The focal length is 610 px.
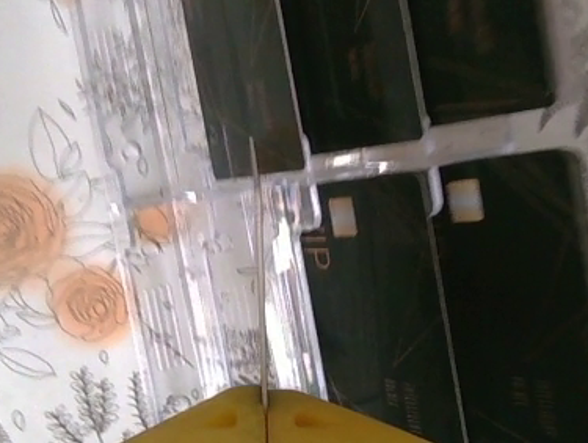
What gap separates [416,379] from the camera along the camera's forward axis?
171mm

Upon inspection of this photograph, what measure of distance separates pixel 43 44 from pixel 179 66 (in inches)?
1.96

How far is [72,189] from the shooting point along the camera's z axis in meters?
0.219

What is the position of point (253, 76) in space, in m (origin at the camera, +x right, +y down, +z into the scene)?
(-0.012, -0.042, 0.177)

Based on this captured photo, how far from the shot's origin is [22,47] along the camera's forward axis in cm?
21.1

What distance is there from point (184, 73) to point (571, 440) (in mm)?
171

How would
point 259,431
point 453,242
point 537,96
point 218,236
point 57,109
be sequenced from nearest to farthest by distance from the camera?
point 259,431 → point 537,96 → point 453,242 → point 57,109 → point 218,236

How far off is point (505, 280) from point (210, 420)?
100 millimetres

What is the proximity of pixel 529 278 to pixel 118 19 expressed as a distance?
165 mm

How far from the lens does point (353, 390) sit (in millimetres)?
185

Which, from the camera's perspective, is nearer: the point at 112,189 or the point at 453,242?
the point at 453,242

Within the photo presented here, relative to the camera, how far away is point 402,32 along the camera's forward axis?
150 millimetres

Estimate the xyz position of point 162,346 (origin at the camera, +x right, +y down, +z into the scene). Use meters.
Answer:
(-0.050, 0.047, 0.233)

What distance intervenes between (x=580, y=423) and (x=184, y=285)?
138mm

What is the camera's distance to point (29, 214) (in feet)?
0.708

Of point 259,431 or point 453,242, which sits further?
point 453,242

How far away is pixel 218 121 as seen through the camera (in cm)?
20.0

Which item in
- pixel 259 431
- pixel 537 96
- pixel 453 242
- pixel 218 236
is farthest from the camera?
pixel 218 236

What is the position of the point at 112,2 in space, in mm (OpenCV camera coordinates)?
(-67, -81, 218)

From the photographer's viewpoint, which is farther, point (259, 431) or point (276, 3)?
point (276, 3)

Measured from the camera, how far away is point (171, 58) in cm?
22.6

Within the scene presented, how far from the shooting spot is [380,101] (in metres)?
0.160

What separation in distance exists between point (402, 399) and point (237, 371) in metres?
0.085
